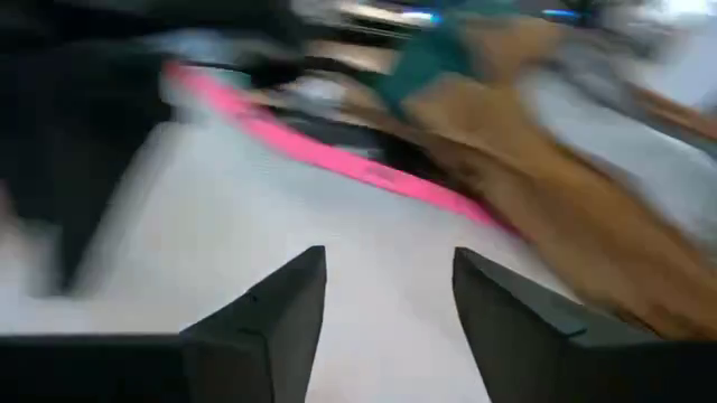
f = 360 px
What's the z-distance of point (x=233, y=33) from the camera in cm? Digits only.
13.6
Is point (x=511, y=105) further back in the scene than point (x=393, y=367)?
yep
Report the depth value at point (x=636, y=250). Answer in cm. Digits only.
26.2
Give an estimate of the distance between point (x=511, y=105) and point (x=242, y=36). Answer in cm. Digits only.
27.0
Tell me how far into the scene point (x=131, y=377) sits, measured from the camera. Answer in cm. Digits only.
3.4
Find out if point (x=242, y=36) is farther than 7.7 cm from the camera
yep
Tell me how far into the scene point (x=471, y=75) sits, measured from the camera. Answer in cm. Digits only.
35.9
